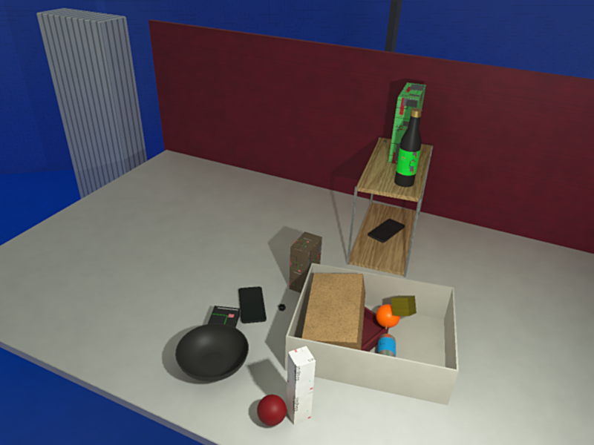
Give me the range from the camera to the phone at (386, 231). Answer in m. No need to be exact. Just the number.
Answer: 1.7
If you measured from the camera, would the box at (304, 259) or the ball at (272, 410) be closer?
Answer: ball
Say how much deeper the spot at (369, 261) sits than the spot at (238, 345). Answer in m. No need to be exact. Just the number.
Answer: 0.3
Depth reading at the cube at (403, 305)? Answer in m. No need to be exact. Just the number.
Answer: 1.2
How far off is the spot at (373, 290) from whoever took this picture? Answer in m. No need to be exact. Just the number.
Answer: 1.4
